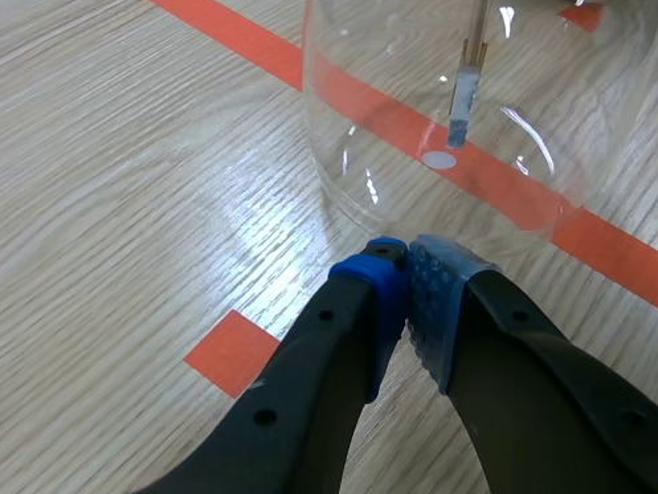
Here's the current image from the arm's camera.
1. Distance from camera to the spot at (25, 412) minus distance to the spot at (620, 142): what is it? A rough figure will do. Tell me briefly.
Depth difference is -4 centimetres.
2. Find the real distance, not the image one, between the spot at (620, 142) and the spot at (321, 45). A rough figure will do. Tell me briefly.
Approximately 13 centimetres.
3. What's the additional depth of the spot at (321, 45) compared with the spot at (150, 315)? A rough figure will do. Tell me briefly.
7 centimetres farther.
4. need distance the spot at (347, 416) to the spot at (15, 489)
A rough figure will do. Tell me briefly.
The distance is about 9 centimetres.
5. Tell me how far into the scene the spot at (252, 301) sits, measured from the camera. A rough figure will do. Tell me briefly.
I'd say 16 centimetres.
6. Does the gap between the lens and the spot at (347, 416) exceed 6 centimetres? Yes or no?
Yes
